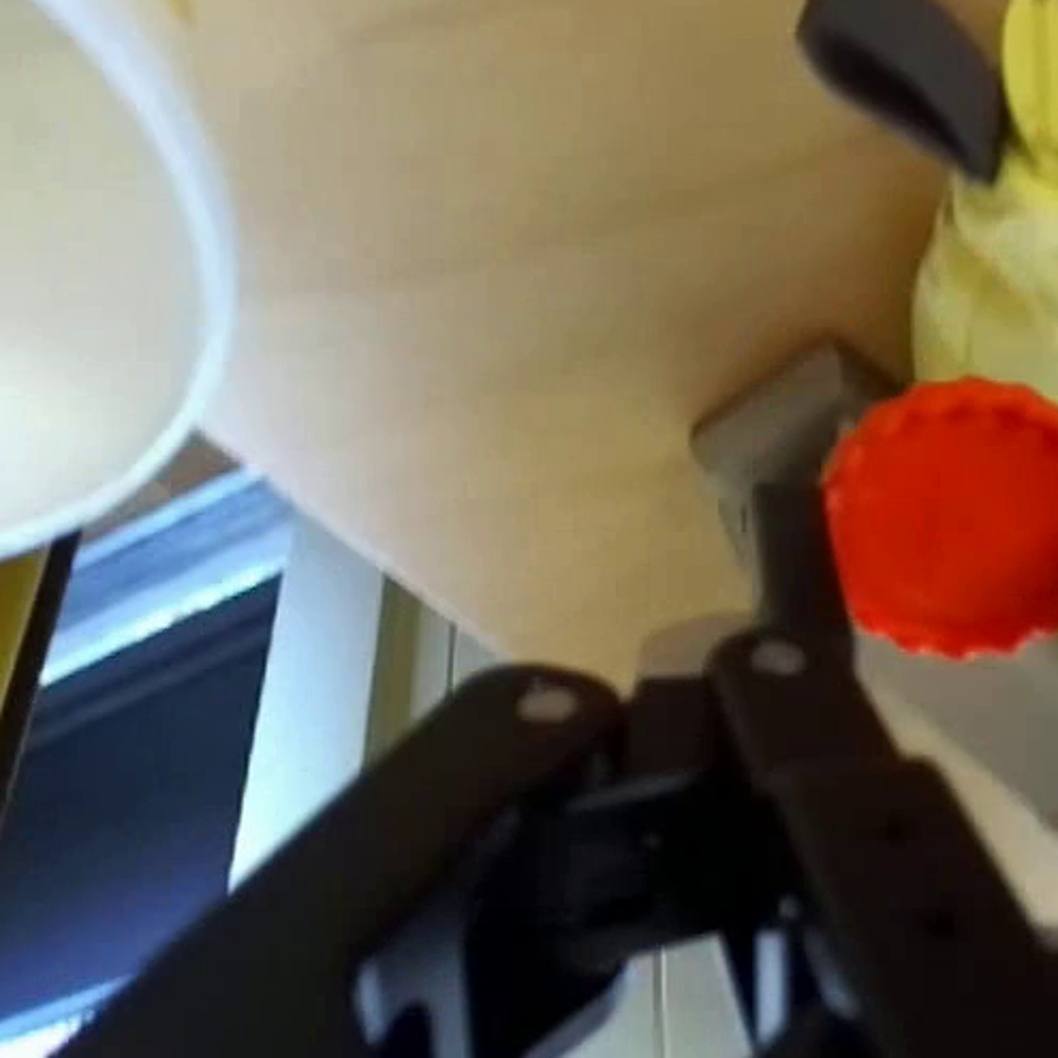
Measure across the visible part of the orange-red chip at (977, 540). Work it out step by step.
True size ≈ 2.8 cm
Opposite edges: (954, 381), (995, 655)
Size in the image = √((995 - 954)² + (655 - 381)²) = 277 px
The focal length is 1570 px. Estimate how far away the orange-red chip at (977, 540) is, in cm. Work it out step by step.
Distance from the camera = focal length × true size / size in the image = 1570 × 2.8 / 277 = 15.9 cm
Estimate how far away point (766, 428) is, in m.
0.297
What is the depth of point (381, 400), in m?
0.306
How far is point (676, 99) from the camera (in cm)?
25.5
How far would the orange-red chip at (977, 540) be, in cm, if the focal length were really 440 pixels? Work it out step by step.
Distance from the camera = focal length × true size / size in the image = 440 × 2.8 / 277 = 4.4 cm
